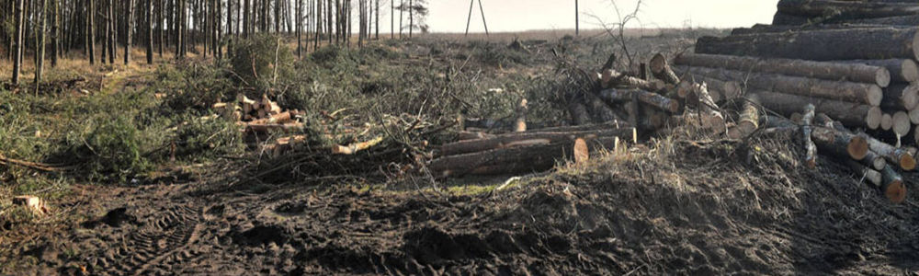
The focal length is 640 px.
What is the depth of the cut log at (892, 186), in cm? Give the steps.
Opposite edges: (885, 167), (900, 202)
Actual size ≈ 38.7 cm
Size in the image = √((900 − 885)² + (202 − 167)²) = 38 px
Depth = focal length × actual size ÷ size in the image = 640 × 38.7 ÷ 38 = 651.8 cm
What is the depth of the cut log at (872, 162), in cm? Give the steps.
Opposite edges: (866, 154), (887, 165)
Actual size ≈ 25.1 cm
Size in the image = √((887 − 866)² + (165 − 154)²) = 24 px
Depth = focal length × actual size ÷ size in the image = 640 × 25.1 ÷ 24 = 669.3 cm
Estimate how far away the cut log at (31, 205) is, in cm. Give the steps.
Opposite edges: (14, 196), (48, 212)
Actual size ≈ 34.8 cm
Size in the image = √((48 − 14)² + (212 − 196)²) = 38 px
Depth = focal length × actual size ÷ size in the image = 640 × 34.8 ÷ 38 = 586.1 cm
